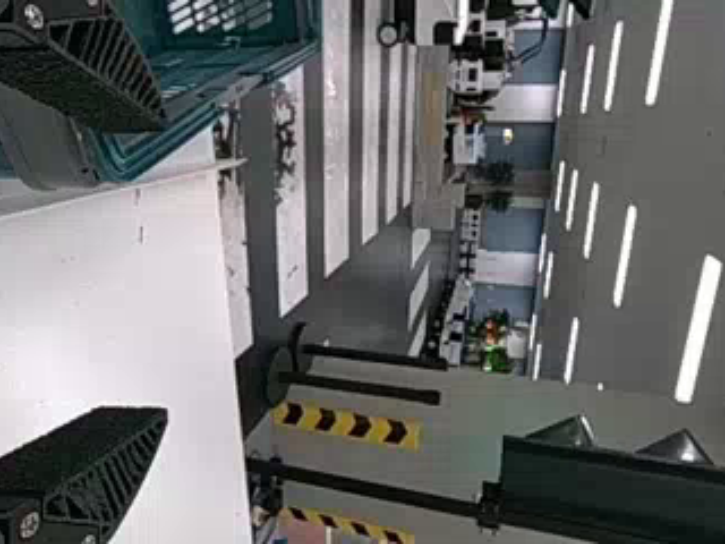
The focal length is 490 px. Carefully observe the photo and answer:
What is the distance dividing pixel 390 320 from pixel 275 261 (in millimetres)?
3429

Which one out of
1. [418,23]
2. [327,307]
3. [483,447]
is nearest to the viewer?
[483,447]

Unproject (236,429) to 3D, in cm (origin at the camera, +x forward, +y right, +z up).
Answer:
(68.0, -17.6, -22.0)

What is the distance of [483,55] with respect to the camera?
27.625 ft

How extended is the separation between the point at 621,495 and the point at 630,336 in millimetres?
4446

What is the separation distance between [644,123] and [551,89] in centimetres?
737.2

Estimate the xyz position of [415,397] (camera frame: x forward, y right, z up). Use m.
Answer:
(2.420, 0.259, -0.618)

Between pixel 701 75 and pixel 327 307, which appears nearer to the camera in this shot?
pixel 327 307

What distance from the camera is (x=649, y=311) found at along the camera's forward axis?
195.50 inches

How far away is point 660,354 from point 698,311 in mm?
901

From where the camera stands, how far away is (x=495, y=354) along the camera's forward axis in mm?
10234

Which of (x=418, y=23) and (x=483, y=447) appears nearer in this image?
(x=483, y=447)

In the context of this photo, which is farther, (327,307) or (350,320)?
(350,320)

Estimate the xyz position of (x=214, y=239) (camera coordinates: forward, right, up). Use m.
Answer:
(0.582, -0.177, 0.039)

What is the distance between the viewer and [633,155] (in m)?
6.058

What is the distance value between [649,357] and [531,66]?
31.998 ft

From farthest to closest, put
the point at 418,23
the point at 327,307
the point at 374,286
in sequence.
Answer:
1. the point at 374,286
2. the point at 418,23
3. the point at 327,307

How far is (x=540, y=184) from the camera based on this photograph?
509.66 inches

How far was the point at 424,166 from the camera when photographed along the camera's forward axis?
22.234 ft

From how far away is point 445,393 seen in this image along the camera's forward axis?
2899 millimetres

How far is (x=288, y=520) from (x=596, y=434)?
75.53 inches

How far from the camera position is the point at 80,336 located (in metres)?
0.403

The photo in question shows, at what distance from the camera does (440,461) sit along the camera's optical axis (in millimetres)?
2494
